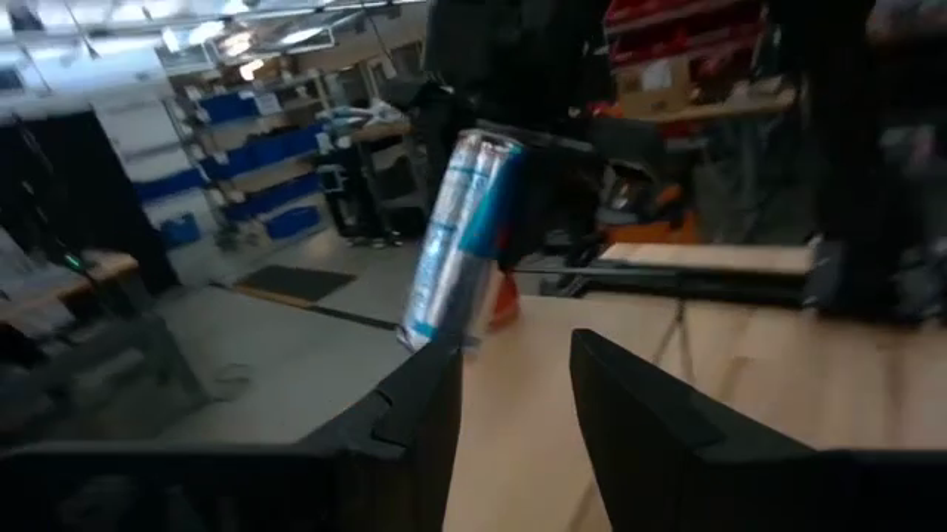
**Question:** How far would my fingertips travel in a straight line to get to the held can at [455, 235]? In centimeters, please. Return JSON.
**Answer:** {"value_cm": 17}

